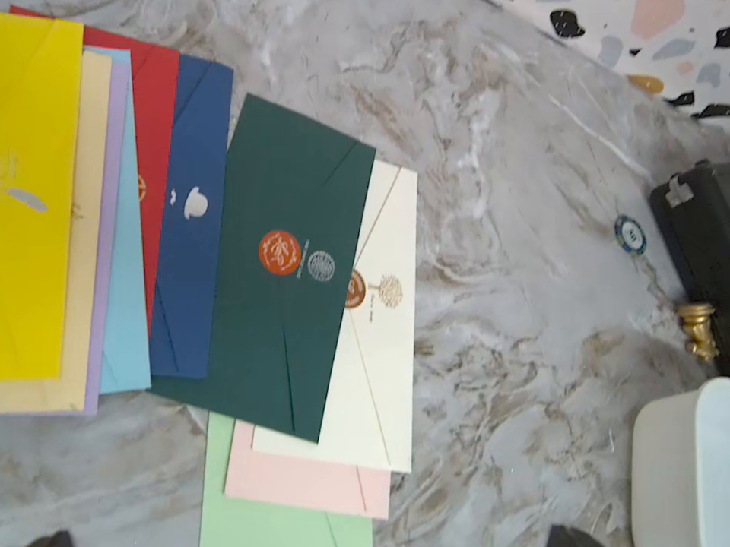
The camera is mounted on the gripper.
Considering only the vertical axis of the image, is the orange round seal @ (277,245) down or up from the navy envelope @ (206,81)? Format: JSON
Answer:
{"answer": "down"}
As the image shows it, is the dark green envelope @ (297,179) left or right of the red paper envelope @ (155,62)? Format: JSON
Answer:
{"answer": "right"}
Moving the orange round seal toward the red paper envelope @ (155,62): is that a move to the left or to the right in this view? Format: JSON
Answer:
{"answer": "left"}
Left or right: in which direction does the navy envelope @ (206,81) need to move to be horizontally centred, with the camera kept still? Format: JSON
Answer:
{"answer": "right"}
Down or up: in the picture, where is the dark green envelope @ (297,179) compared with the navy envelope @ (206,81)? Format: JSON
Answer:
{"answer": "down"}
